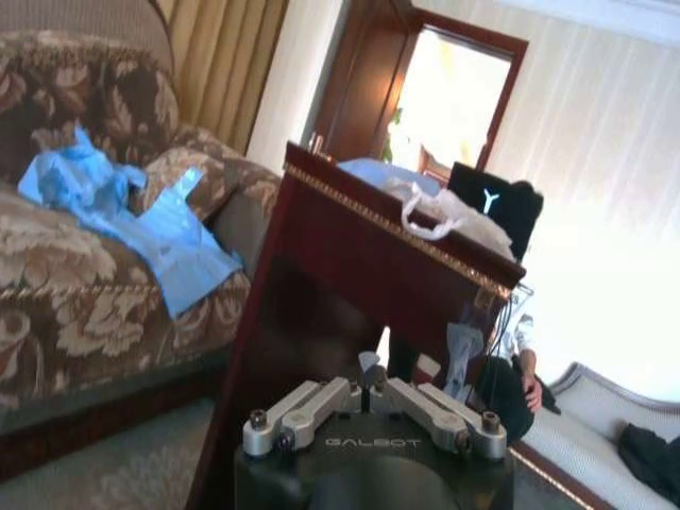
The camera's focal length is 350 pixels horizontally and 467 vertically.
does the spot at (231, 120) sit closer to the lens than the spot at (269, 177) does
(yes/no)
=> no
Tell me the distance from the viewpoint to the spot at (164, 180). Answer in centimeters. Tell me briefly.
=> 129cm, roughly.
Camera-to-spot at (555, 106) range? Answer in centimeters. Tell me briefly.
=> The camera is 276cm from the spot at (555, 106).
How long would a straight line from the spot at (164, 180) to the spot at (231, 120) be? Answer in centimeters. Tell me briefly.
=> About 204cm, straight-line.
